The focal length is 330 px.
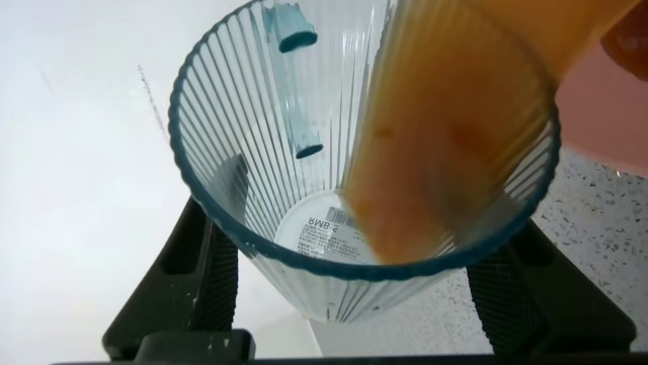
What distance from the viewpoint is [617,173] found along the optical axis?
171 mm

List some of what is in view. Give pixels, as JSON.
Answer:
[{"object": "ribbed cup", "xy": [339, 122]}]

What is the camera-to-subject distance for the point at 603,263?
190 millimetres

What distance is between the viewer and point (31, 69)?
243 millimetres

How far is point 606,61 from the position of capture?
0.135 meters

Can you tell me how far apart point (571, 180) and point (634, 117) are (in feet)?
0.287

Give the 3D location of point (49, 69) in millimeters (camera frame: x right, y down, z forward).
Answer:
(-204, -85, 245)

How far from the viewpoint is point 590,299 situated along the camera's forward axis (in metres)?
0.068

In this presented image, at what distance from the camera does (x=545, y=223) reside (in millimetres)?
219

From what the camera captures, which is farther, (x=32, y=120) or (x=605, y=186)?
(x=32, y=120)

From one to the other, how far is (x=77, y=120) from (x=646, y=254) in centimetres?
40.7

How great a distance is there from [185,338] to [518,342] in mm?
73

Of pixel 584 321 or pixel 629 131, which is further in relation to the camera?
pixel 629 131

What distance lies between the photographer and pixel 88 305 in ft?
1.602

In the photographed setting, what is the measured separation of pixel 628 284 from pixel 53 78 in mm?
409

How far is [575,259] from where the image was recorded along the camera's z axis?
20.6 cm

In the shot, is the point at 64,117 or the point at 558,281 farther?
the point at 64,117

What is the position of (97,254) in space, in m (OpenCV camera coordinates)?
(-0.281, 0.094, 0.415)
